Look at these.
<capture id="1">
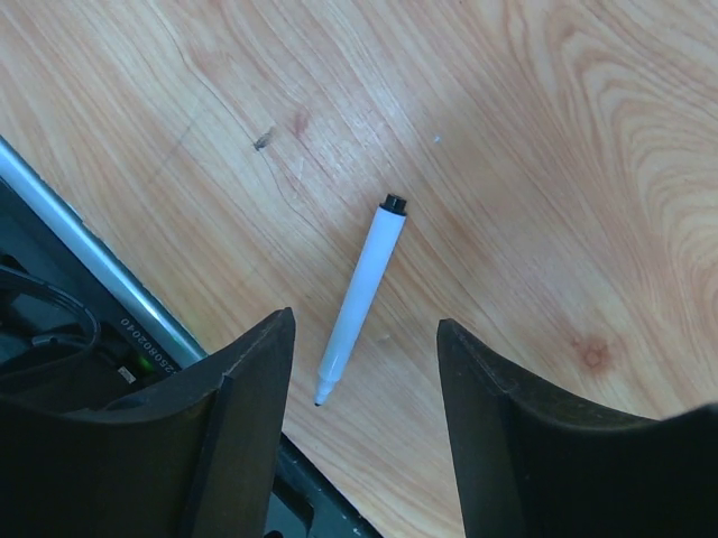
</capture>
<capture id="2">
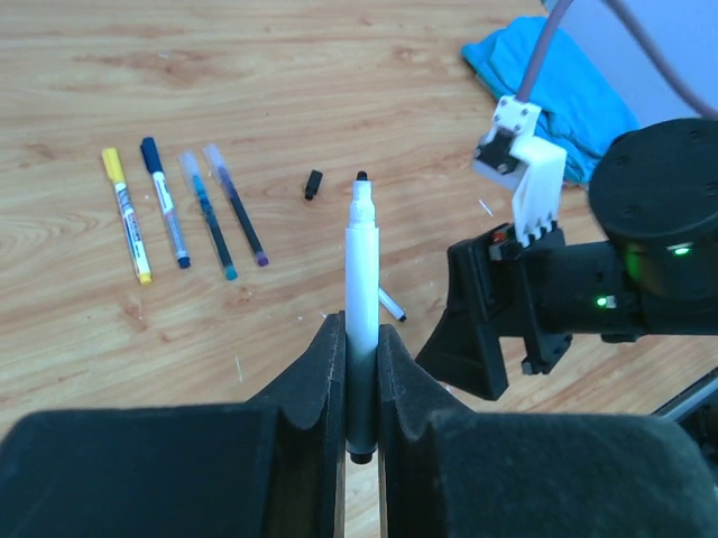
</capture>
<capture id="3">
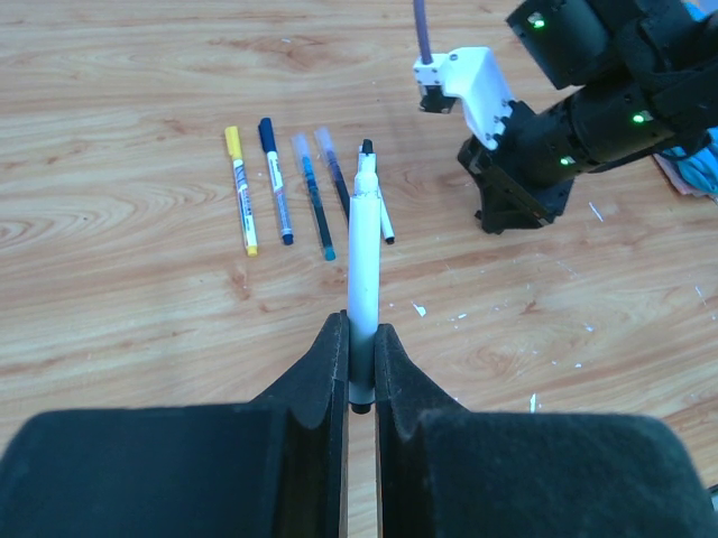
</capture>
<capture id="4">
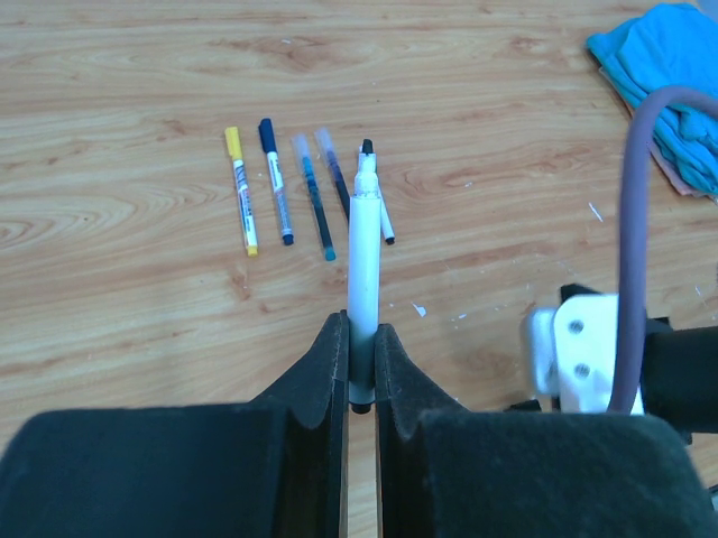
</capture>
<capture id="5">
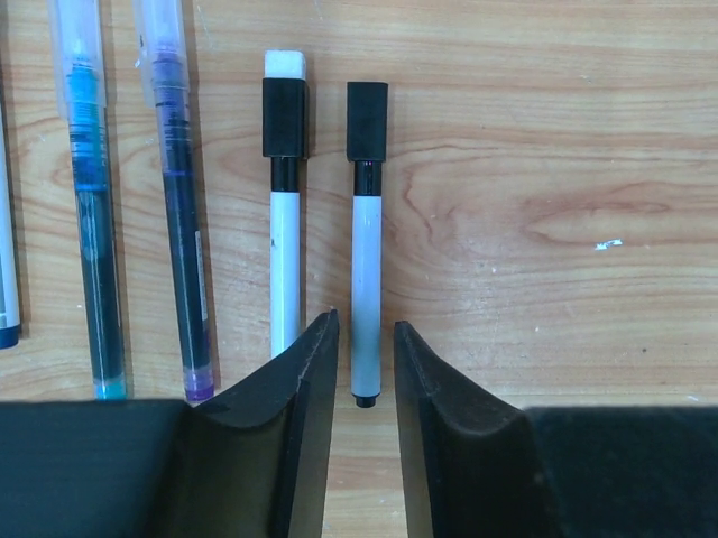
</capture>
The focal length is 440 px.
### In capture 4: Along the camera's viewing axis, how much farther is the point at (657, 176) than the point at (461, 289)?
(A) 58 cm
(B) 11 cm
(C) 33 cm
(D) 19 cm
B

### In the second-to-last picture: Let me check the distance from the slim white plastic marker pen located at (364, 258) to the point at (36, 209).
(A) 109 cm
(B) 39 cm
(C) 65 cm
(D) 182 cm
B

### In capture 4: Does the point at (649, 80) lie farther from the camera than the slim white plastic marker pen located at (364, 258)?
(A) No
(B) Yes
B

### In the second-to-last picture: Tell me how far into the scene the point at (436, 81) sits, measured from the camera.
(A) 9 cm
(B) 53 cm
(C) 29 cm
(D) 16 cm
B

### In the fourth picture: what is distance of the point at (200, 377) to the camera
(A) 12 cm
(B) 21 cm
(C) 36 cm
C

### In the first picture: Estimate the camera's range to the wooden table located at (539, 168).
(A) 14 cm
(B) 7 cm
A

